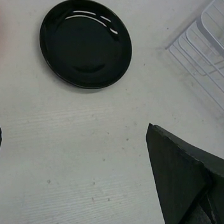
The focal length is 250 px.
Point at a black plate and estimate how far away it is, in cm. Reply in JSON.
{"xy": [85, 43], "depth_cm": 39.7}
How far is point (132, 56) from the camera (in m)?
0.427
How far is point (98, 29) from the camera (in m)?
0.409
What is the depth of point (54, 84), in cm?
37.3
